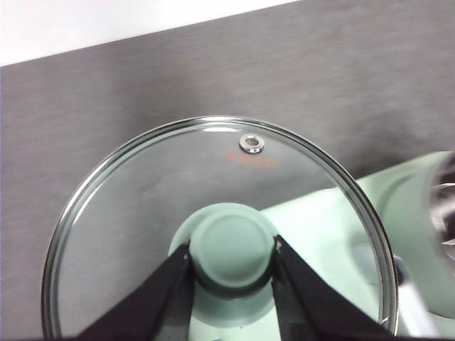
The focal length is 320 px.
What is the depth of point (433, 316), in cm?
31.7
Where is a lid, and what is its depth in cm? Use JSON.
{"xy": [308, 207], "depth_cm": 31.0}
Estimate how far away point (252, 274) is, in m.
0.11
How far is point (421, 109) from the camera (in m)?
0.47
